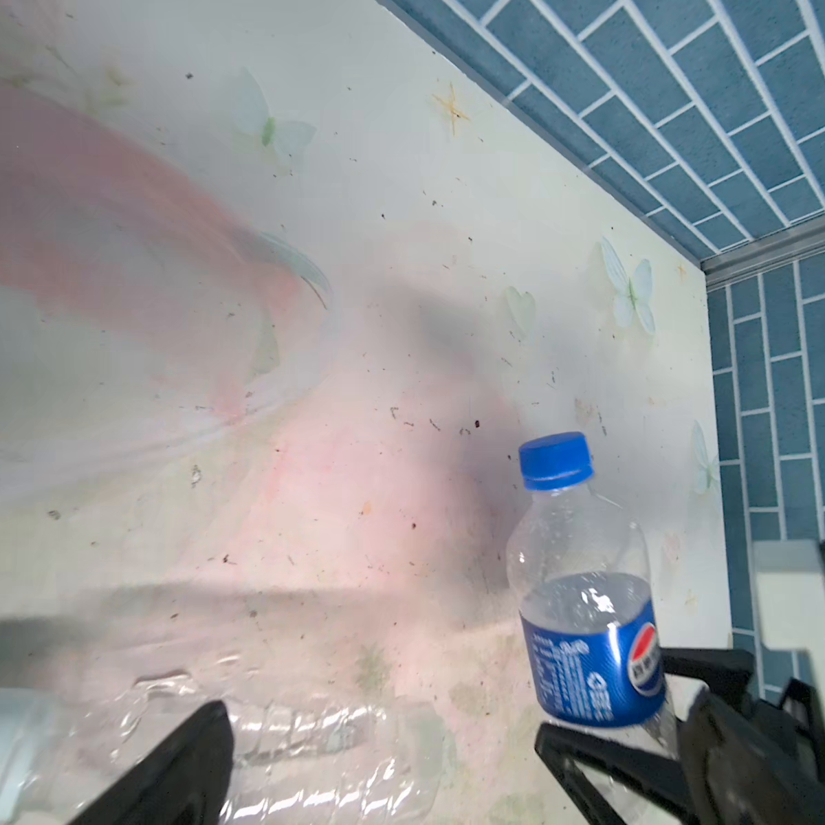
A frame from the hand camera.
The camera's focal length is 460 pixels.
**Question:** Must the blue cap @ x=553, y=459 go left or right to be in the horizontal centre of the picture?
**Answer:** left

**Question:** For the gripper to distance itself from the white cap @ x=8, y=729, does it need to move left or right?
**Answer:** right

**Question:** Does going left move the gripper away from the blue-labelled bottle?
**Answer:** yes

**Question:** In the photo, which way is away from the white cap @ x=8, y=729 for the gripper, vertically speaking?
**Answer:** up

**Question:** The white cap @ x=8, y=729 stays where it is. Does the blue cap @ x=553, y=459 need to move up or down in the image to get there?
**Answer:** down

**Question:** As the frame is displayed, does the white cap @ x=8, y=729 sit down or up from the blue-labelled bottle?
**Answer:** down

